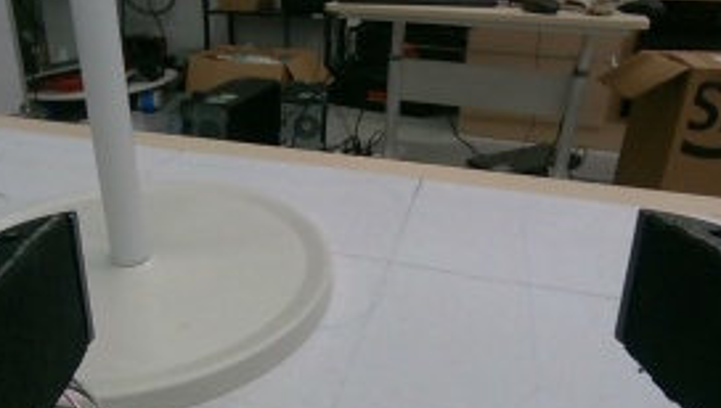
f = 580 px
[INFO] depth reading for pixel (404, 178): 0.4 m
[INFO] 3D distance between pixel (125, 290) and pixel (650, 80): 1.5 m
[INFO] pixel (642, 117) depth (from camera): 1.7 m
